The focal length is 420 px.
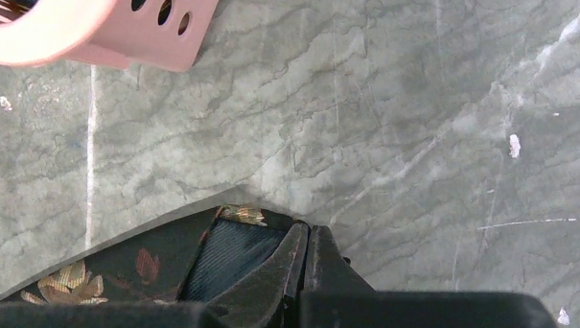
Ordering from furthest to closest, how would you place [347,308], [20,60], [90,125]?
[90,125], [20,60], [347,308]

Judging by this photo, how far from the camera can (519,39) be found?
0.138 meters

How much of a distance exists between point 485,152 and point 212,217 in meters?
0.102

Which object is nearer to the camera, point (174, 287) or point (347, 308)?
point (347, 308)

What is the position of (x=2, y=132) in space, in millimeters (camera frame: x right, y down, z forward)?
(-108, -12, 167)

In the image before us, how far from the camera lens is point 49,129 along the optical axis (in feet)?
0.539

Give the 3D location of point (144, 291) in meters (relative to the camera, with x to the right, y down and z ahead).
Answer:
(-0.053, 0.047, 0.156)

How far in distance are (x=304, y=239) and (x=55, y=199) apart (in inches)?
4.04

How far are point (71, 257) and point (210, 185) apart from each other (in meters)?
0.063

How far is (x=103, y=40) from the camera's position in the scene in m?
0.094

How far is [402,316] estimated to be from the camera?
32 millimetres

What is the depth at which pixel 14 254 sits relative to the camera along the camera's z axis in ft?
0.558

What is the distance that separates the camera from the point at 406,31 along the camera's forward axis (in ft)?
0.471

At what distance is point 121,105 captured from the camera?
0.524 feet

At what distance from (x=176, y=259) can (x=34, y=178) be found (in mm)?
64

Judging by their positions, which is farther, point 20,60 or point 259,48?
point 259,48

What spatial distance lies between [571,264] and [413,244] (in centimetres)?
5.8

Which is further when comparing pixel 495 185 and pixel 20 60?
pixel 495 185

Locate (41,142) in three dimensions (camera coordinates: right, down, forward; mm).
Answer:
(-93, -8, 165)

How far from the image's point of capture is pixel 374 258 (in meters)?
0.151

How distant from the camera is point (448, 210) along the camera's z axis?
146 millimetres

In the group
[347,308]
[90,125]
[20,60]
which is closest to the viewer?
[347,308]

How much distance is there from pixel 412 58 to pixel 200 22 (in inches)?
2.85
